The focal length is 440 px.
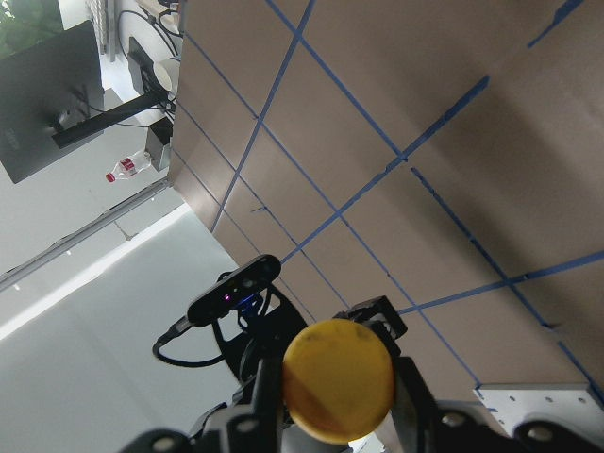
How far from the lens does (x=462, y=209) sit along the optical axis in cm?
62.3

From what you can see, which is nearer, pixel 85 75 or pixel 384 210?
pixel 384 210

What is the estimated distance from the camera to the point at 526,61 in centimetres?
44.5

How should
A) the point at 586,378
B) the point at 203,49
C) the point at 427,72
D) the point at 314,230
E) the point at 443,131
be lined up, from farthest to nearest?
the point at 314,230, the point at 203,49, the point at 586,378, the point at 443,131, the point at 427,72

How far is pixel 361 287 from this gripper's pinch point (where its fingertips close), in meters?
0.818

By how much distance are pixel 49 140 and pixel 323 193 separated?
91.1 centimetres

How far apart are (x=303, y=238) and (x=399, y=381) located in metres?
0.890

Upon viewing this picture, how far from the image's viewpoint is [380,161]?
0.688 metres

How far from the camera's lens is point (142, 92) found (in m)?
1.370

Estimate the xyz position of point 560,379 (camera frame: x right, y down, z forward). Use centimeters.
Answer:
(40.1, 24.0, 68.4)

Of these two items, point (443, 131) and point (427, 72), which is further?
point (443, 131)

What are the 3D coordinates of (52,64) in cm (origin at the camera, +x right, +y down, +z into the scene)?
(-61.8, -39.8, 107.3)

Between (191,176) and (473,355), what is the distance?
92.1cm

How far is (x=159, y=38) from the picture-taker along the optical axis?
1156mm

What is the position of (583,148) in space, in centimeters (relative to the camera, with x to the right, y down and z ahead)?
(29.1, -8.1, 45.4)

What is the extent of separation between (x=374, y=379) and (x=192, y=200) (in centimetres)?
136.8

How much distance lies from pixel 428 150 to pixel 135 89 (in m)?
1.095

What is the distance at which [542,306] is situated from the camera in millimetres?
622

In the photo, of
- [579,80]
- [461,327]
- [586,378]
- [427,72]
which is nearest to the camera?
[579,80]

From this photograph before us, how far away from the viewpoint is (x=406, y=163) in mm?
652

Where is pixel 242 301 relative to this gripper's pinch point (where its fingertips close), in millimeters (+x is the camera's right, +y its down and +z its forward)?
(-62, 3, 194)

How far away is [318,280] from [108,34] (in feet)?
3.238

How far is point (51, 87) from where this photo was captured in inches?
44.46

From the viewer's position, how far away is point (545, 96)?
1.482 feet

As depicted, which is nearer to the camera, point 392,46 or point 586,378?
point 392,46

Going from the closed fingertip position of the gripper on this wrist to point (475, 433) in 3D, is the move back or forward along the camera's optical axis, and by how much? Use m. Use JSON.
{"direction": "back", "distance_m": 0.053}

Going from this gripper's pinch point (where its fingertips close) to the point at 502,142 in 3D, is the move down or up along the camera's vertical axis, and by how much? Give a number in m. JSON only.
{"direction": "up", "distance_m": 0.157}
